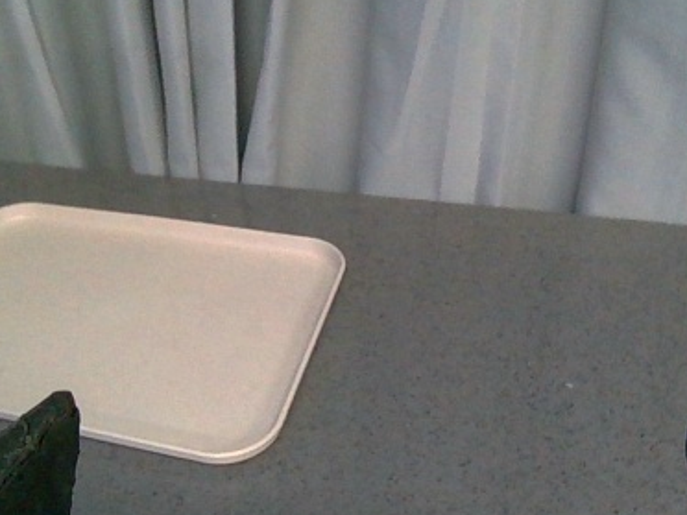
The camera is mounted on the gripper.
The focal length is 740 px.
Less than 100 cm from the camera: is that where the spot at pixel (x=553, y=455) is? Yes
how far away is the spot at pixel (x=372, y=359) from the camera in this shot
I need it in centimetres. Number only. 48
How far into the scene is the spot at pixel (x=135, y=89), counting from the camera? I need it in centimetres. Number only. 65
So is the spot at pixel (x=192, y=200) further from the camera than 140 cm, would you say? No
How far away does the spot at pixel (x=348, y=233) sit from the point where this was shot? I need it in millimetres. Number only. 620
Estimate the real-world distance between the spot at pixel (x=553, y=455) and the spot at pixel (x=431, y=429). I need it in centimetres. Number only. 7
